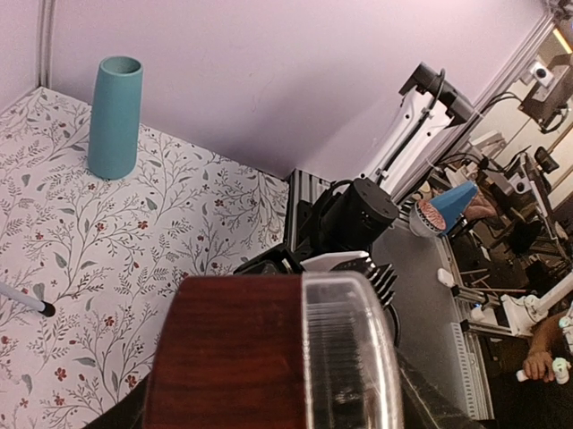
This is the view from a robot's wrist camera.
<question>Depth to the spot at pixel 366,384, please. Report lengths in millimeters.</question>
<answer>60 mm.</answer>
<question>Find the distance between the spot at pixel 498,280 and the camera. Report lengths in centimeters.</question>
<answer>246.7 cm.</answer>
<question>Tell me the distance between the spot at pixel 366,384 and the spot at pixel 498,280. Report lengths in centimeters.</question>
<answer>326.6 cm.</answer>
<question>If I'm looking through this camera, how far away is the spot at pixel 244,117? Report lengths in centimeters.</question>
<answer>68.7 cm.</answer>
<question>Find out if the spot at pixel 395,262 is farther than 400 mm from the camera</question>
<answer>Yes.</answer>
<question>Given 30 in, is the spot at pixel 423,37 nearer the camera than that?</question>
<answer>Yes.</answer>
